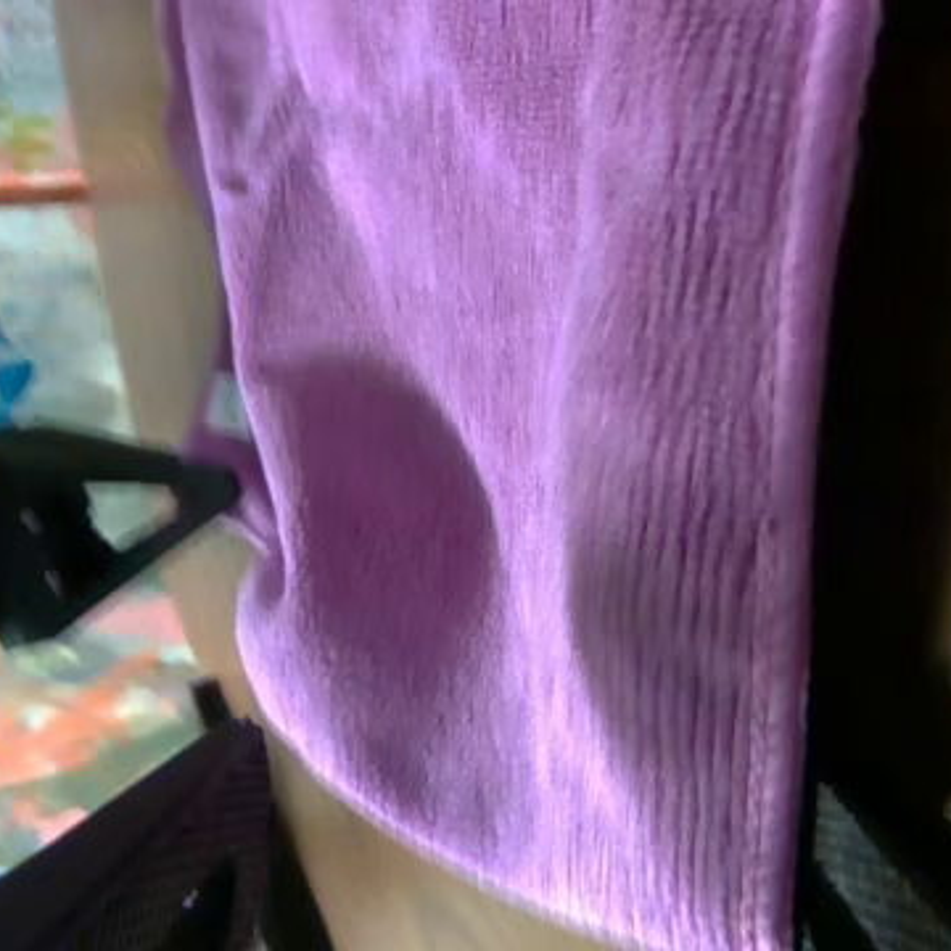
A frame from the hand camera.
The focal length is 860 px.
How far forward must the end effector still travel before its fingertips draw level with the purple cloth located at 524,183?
55 millimetres

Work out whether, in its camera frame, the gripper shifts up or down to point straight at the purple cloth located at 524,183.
up

